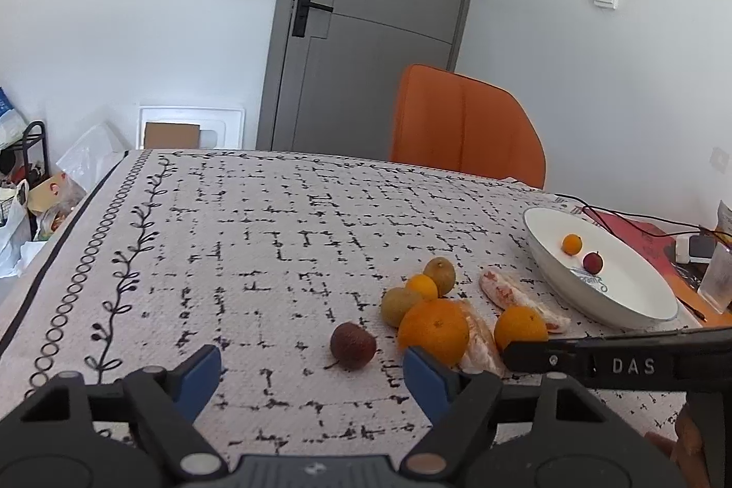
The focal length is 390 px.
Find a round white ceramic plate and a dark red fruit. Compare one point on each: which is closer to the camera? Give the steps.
Round white ceramic plate: pixel (627, 296), depth ≈ 32.1 cm
Dark red fruit: pixel (350, 343), depth ≈ 19.7 cm
Depths: 19.7 < 32.1
Answer: dark red fruit
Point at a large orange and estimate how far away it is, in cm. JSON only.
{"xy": [431, 324], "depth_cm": 19.7}
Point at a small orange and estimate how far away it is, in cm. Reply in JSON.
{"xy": [520, 324], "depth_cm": 20.9}
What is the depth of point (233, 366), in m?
0.189
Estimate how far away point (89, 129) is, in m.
1.435
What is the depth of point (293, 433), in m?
0.163
